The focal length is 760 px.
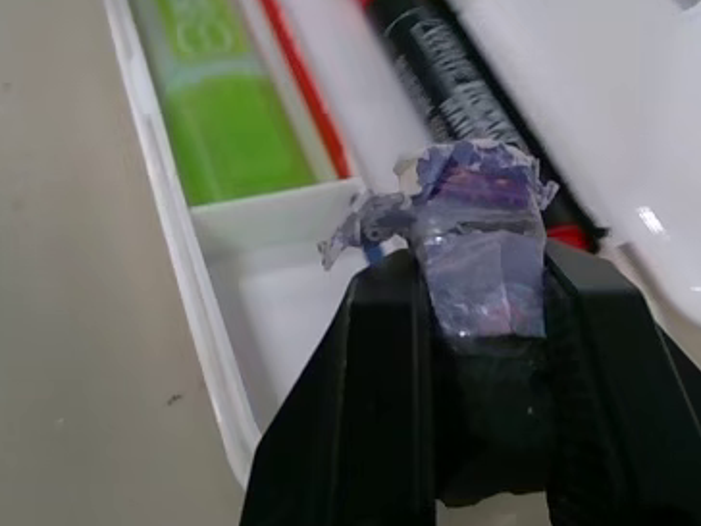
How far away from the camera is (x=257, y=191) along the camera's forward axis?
0.154 meters

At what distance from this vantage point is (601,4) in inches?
6.87

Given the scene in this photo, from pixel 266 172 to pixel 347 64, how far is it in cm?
5.8

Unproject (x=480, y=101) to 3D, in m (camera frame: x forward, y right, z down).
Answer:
(0.175, 0.031, -0.038)

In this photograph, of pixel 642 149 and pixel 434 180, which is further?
pixel 642 149

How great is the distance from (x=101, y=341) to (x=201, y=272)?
23mm

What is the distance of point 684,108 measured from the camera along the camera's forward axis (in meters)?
0.159

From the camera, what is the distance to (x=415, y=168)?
0.341ft

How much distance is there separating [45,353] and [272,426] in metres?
0.094

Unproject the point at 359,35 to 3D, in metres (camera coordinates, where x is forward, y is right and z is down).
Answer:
(0.207, 0.003, -0.063)

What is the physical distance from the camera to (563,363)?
0.240 ft

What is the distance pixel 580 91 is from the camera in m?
0.180

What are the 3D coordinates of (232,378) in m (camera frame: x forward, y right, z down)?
(0.143, -0.021, 0.021)

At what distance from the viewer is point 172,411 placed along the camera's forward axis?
0.146 m

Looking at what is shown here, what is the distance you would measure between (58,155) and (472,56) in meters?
0.100

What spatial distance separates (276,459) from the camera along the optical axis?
67 millimetres

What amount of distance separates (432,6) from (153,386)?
117 mm

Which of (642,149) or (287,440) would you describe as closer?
(287,440)

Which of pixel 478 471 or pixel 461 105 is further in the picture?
pixel 461 105

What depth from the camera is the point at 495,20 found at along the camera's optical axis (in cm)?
19.7

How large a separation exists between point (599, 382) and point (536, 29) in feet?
0.477
